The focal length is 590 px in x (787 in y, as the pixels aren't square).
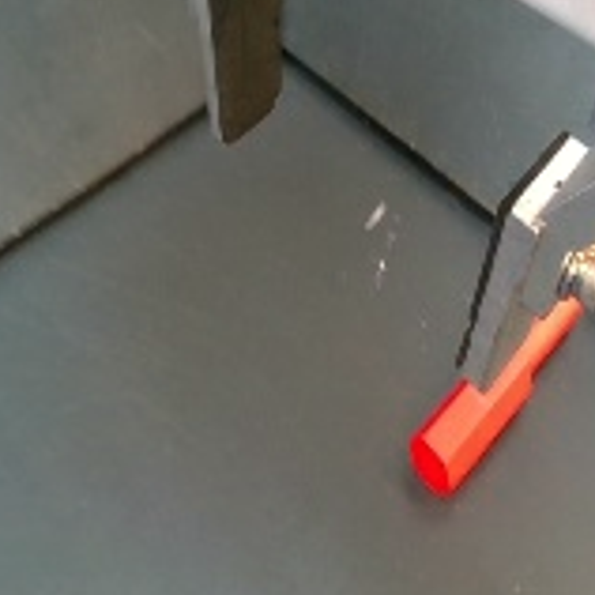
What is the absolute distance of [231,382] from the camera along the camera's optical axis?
0.265 m

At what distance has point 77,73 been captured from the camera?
0.321m

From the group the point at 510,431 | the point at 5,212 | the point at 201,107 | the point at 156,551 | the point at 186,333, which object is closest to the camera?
the point at 156,551

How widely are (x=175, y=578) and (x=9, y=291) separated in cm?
14.7

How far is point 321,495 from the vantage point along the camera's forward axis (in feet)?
0.772

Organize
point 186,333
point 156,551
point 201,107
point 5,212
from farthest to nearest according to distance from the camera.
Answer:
point 201,107 > point 5,212 > point 186,333 > point 156,551

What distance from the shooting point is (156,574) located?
221 mm

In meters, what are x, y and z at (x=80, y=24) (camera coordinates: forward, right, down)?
(0.322, -0.115, -0.109)

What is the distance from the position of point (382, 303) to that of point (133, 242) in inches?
5.15

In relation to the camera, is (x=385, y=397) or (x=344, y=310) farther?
(x=344, y=310)

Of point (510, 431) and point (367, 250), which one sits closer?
point (510, 431)

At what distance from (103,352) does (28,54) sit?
12.7cm

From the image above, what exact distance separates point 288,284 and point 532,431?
12.4 centimetres

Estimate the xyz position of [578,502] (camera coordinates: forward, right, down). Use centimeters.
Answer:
(23.0, 11.3, 6.2)

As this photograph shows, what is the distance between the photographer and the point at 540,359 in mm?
253

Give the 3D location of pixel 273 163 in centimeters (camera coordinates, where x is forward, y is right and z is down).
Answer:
(34.0, -1.4, -5.7)

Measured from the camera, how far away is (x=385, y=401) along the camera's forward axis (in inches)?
10.14

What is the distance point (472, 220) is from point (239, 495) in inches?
6.57

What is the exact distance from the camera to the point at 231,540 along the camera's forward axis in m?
0.227

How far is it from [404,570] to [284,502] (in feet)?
0.167

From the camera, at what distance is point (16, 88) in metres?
0.306

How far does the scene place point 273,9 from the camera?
15.5 cm

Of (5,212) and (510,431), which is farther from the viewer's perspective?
(5,212)
